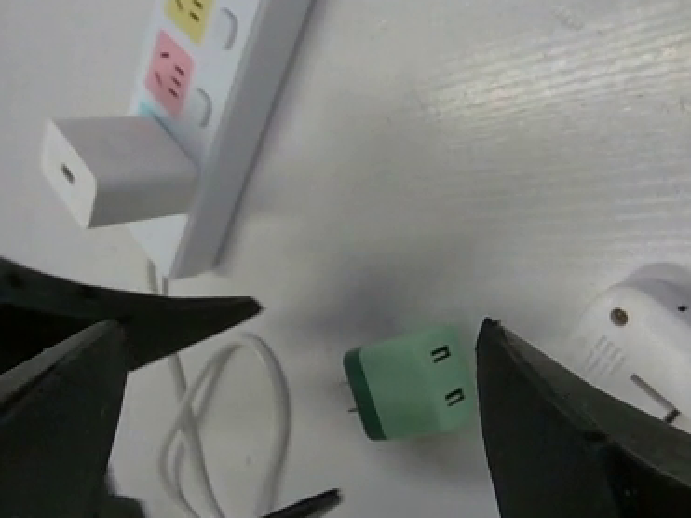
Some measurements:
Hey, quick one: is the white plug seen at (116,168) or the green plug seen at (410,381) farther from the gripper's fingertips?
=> The white plug.
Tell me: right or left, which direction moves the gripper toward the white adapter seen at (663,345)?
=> Right.
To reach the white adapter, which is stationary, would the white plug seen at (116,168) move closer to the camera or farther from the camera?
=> Closer.
